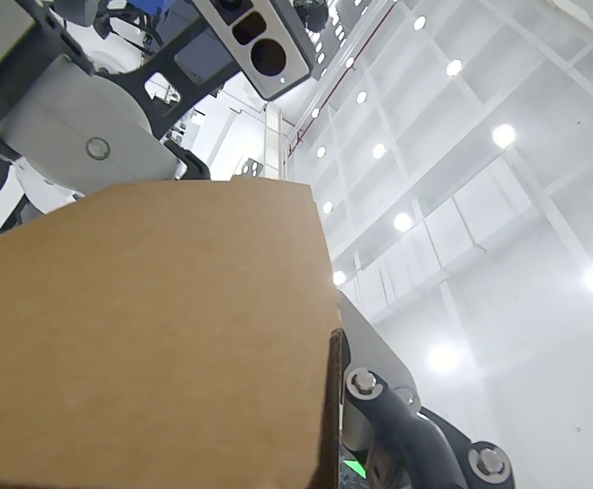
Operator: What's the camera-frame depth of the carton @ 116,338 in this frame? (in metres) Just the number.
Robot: 0.07
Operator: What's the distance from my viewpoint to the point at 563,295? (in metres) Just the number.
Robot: 3.36
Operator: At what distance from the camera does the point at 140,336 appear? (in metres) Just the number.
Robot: 0.07
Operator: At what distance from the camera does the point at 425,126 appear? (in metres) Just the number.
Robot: 6.09
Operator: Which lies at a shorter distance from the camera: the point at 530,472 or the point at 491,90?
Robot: point at 530,472
